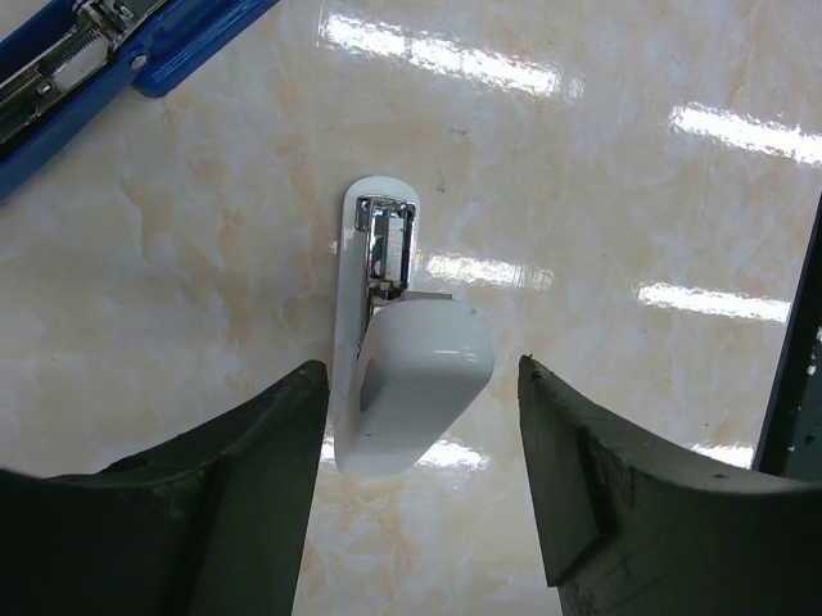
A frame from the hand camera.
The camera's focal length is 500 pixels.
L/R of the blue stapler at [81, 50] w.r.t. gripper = left
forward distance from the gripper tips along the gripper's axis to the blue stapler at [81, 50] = 2.8 inches
